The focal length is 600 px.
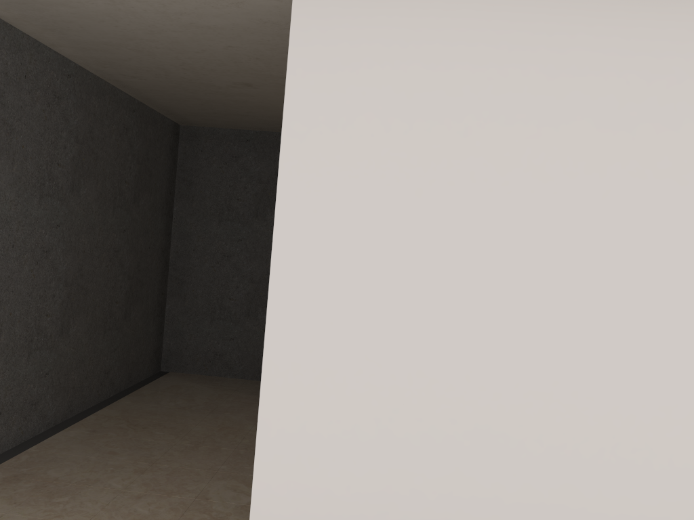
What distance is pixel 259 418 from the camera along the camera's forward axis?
2.18m

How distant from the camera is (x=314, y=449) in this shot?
2172 millimetres

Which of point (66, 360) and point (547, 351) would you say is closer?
point (547, 351)

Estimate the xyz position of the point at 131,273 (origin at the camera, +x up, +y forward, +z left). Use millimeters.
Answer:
(-115, 5208, 1871)

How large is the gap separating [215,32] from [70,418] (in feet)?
9.72

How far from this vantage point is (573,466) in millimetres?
2103

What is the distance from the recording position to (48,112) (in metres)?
3.80

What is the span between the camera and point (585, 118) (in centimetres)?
208

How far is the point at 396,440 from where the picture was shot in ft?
7.05

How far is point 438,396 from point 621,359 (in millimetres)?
642

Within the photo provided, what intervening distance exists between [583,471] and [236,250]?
4455mm

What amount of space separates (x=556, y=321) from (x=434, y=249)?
1.62 feet

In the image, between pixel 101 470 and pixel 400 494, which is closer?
pixel 400 494

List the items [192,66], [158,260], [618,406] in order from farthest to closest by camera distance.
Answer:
[158,260] → [192,66] → [618,406]

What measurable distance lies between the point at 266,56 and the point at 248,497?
2.52m

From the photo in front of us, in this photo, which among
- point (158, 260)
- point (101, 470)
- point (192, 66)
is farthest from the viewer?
point (158, 260)

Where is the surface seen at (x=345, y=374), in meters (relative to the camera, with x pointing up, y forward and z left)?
(-0.41, 2.16, 0.01)

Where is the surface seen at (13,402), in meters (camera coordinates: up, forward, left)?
(-0.88, 3.69, 2.05)

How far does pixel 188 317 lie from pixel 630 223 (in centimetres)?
481

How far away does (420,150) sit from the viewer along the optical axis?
6.98 ft

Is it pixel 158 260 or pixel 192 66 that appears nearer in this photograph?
pixel 192 66

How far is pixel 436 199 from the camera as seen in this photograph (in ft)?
6.98

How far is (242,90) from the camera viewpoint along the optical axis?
4415mm
